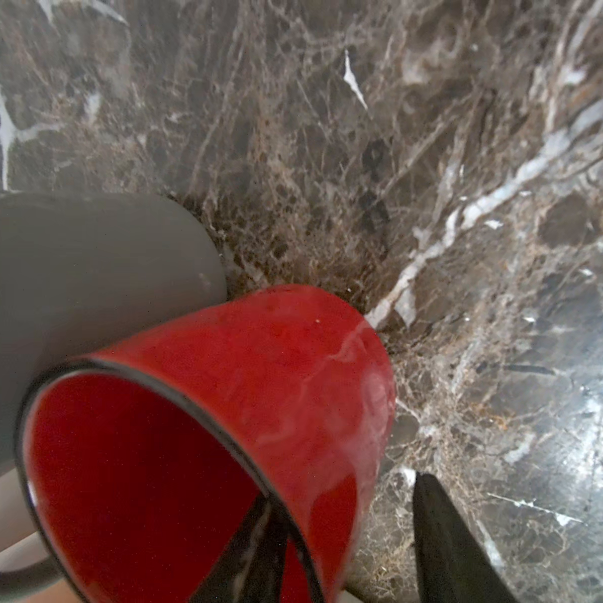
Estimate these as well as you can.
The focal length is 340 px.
- The red mug at pixel x=242, y=403 vs the grey mug at pixel x=15, y=279, closer to tool tip?
- The nearer one: the red mug.
